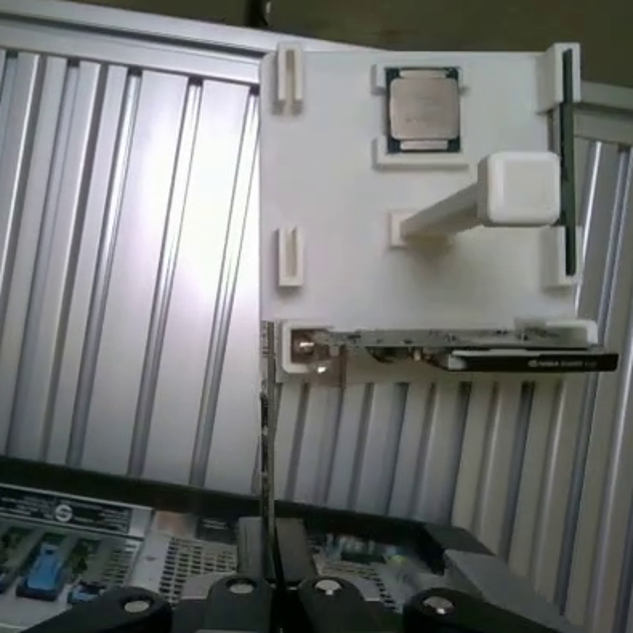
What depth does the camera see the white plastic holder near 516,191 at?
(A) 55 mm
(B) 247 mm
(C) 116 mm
(B)
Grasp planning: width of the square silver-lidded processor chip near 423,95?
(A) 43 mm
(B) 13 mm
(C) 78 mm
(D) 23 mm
(A)
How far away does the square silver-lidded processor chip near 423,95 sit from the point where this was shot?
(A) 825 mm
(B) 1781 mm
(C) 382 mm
(C)
